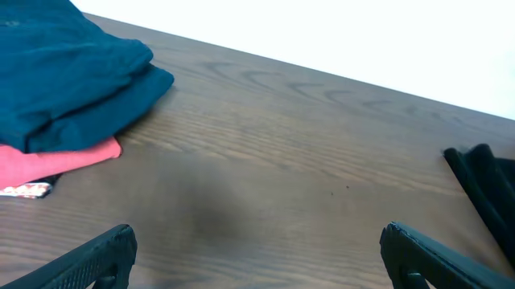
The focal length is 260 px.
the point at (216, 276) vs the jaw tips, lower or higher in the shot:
lower
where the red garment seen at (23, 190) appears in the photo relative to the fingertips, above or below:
above
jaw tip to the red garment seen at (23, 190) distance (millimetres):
352
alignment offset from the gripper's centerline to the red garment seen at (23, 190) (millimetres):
left by 280; down by 112
